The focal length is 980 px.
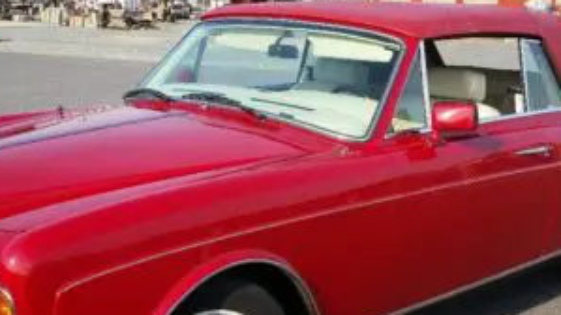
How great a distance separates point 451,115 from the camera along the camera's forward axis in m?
3.95

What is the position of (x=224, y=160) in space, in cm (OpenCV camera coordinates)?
(-21, 1, 366)

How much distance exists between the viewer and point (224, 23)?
4.86 meters

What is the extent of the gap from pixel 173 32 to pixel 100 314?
30474 millimetres

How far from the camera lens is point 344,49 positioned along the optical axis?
4.33m

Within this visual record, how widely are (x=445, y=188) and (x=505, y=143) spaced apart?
539 mm

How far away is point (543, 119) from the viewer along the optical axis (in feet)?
15.8

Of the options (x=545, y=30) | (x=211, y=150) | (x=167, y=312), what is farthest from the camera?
(x=545, y=30)

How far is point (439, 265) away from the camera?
410 centimetres

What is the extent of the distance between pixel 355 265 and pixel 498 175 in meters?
0.97

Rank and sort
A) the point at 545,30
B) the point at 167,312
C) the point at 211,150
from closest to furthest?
the point at 167,312, the point at 211,150, the point at 545,30

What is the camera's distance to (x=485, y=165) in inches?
168

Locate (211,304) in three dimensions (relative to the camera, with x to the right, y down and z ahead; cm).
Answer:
(-23, 49, 325)

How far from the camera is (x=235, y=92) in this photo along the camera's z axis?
444 cm

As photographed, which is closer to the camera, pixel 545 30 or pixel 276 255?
pixel 276 255

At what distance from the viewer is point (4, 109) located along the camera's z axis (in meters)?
12.3

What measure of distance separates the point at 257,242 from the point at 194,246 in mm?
272

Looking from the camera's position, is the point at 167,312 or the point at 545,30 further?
the point at 545,30

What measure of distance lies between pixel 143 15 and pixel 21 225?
32302 millimetres

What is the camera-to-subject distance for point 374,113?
4.03 m

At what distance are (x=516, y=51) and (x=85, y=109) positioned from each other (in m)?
2.17

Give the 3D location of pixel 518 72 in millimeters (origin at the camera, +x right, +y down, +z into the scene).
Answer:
(1202, -430, 4944)
